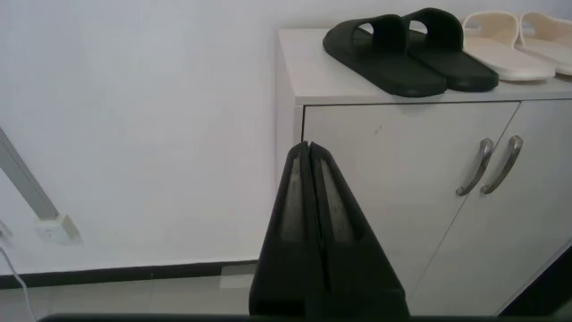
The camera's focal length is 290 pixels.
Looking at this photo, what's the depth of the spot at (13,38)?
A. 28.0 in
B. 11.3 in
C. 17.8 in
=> C
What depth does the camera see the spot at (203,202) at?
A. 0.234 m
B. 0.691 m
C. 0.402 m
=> B
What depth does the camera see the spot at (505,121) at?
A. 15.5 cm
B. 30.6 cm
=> B
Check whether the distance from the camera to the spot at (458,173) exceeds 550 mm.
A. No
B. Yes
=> A
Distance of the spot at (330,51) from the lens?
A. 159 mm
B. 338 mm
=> B
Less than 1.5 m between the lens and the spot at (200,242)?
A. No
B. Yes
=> B
